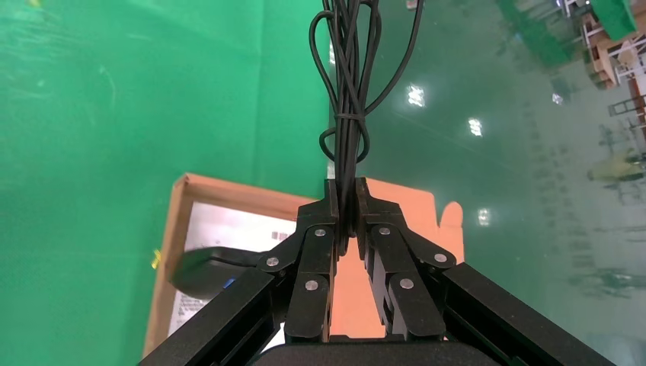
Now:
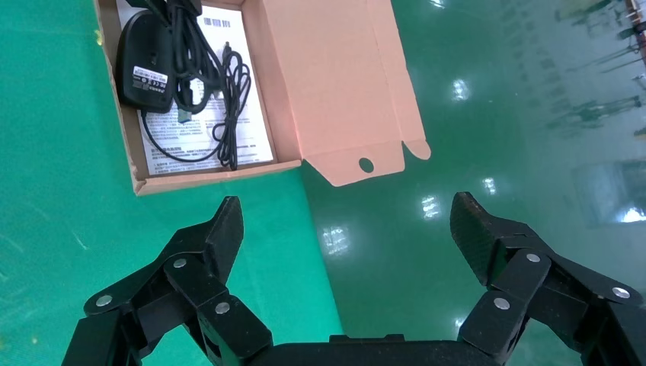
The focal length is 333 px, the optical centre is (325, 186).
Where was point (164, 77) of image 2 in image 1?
hidden
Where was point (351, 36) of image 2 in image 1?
hidden
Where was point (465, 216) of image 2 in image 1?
on the gripper
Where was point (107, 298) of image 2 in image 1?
on the gripper
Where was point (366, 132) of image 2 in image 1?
out of view
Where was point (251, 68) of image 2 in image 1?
hidden
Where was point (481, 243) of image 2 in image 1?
on the gripper
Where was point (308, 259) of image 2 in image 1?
out of view
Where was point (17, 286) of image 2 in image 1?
out of view
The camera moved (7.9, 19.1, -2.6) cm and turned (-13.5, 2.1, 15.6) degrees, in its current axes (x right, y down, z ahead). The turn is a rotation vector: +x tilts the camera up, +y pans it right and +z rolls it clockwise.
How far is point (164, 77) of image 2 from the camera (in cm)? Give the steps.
Match in image 1: hidden, so can't triangulate
Depth by eye ~ 35.8 cm
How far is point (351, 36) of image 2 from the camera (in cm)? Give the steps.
Match in image 1: hidden, so can't triangulate
Depth by eye ~ 49.3 cm
